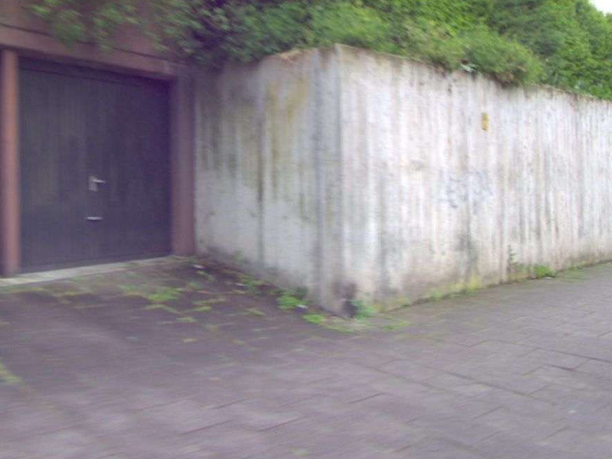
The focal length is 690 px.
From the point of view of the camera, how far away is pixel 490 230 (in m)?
9.38

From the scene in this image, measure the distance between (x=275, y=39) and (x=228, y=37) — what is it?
653mm

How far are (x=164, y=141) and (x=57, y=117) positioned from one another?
1810 mm

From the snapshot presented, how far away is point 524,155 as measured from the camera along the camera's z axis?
10.1 m

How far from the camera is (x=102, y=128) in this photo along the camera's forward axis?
25.9 feet

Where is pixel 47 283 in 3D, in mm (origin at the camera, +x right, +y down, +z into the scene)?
(-2510, 517, 6504)

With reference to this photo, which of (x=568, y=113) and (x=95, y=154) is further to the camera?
(x=568, y=113)

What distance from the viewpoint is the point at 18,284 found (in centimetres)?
636

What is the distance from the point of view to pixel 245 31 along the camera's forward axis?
797 centimetres

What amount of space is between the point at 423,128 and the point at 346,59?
4.96ft

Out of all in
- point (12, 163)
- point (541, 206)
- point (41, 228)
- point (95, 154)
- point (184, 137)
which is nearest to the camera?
point (12, 163)

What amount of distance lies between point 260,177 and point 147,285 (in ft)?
6.12

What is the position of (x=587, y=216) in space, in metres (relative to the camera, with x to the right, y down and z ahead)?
(4.36, -0.23, 11.87)

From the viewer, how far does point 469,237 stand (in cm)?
898

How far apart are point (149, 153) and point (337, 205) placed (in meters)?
2.85

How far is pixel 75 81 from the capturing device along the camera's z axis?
7572mm

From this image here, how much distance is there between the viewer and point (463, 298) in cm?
857

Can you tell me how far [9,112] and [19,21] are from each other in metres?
0.90

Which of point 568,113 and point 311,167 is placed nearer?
point 311,167

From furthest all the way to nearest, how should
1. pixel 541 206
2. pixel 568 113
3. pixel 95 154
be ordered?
1. pixel 568 113
2. pixel 541 206
3. pixel 95 154

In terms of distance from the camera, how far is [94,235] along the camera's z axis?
25.7 feet

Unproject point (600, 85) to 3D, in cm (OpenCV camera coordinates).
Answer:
(503, -244, 1293)
